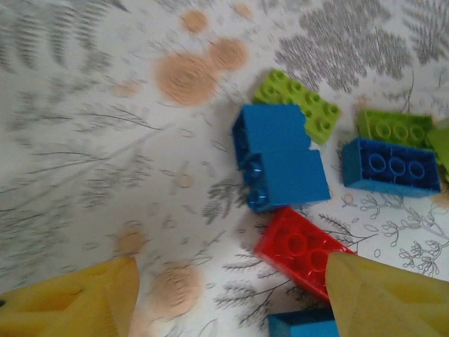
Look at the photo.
How far across, left or right, is the blue six-stud brick @ (389, 165) from the jaws? Measure in inches. Tell me briefly.
=> 4.4 inches right.
distance left right from fingers to the red brick @ (298, 249)? Measure in inches. Tell me briefly.
=> Around 1.5 inches right.
From the fingertips, how far forward (along the gripper axis) is the red brick @ (298, 249)? Measure in inches. Answer in a sentence.
=> It's 2.1 inches.
I want to know how far the blue six-stud brick @ (389, 165) is from the camera. Measure in inches. Tell me briefly.
=> Roughly 7.4 inches.
